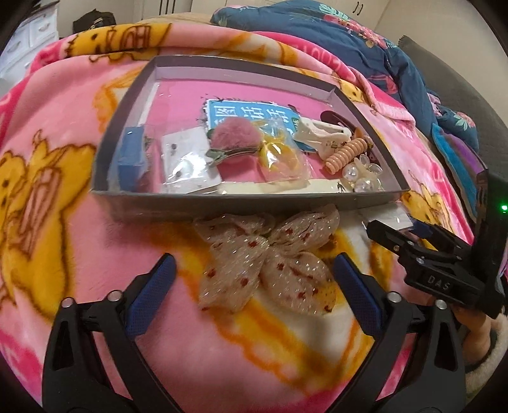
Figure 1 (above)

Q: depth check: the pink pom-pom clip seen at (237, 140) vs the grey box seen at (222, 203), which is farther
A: the pink pom-pom clip
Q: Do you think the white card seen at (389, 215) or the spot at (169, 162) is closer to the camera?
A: the spot at (169, 162)
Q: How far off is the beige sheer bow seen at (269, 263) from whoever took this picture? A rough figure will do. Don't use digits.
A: one hundred fourteen millimetres
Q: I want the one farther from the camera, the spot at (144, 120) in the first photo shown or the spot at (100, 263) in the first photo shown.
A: the spot at (144, 120) in the first photo shown
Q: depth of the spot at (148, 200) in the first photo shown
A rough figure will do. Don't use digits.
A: ninety-seven millimetres
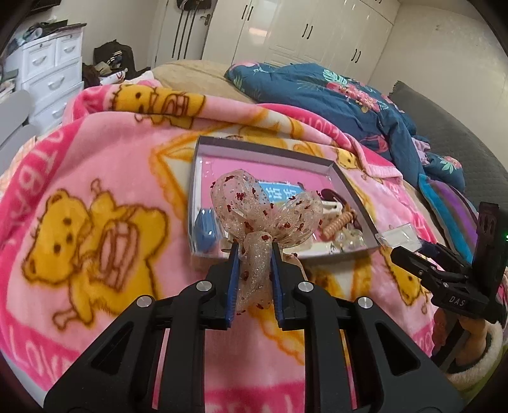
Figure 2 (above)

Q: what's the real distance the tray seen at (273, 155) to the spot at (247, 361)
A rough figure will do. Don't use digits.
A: three hundred forty-six millimetres
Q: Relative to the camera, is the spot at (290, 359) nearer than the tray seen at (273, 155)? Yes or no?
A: yes
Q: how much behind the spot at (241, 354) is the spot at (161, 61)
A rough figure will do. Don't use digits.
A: two thousand one hundred twenty-eight millimetres
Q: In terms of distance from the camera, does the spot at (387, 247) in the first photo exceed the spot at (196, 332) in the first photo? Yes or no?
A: yes
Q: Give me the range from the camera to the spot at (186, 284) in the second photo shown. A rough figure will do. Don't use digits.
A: one hundred eighty-nine millimetres
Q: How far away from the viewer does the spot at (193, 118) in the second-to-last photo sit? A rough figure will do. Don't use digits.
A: one hundred eighty-five millimetres
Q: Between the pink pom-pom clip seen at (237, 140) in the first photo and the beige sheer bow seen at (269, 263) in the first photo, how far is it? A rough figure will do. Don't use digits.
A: ninety-three millimetres
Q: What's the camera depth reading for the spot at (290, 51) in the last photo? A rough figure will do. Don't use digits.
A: one thousand nine hundred forty-nine millimetres
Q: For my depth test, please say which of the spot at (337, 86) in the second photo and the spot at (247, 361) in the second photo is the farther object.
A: the spot at (337, 86) in the second photo
